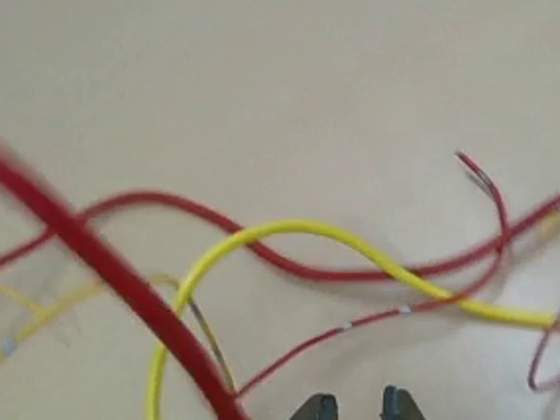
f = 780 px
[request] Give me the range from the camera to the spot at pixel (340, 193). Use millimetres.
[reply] 212 millimetres.
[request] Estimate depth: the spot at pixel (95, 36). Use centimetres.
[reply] 29.5 centimetres.
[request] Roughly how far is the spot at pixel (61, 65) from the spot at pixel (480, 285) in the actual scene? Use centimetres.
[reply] 18.2 centimetres.
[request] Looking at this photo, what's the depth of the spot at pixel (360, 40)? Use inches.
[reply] 9.4 inches.
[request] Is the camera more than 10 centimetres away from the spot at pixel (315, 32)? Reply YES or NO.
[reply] YES.
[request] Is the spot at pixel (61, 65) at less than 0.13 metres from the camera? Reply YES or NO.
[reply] NO.
